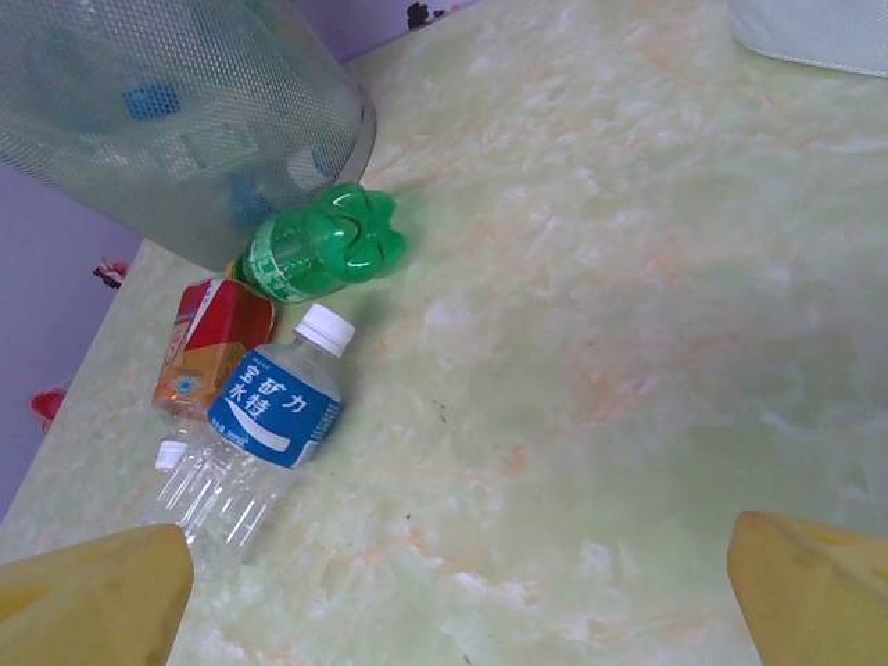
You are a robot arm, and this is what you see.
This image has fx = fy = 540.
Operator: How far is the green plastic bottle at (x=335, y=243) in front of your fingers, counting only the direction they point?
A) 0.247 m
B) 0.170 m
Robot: A)
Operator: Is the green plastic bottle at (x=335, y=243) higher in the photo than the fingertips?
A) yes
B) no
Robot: A)
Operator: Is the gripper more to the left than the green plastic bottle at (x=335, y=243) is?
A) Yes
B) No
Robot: B)
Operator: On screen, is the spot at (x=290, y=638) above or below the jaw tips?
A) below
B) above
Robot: A)
